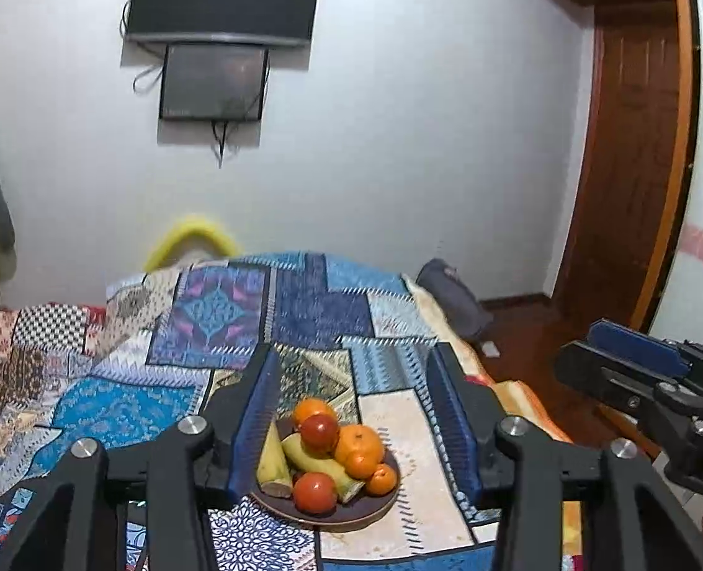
Operator: Out of point 91,276 and point 625,225, which is closer in?
Robot: point 91,276
Operator: Which is the more faraway one, point 622,132 or point 162,338?
Robot: point 622,132
Operator: Report the depth value at point 438,76.
Robot: approx. 1.53 metres
Operator: Which sits further from the lens, point 320,393 or point 35,173?
Robot: point 35,173
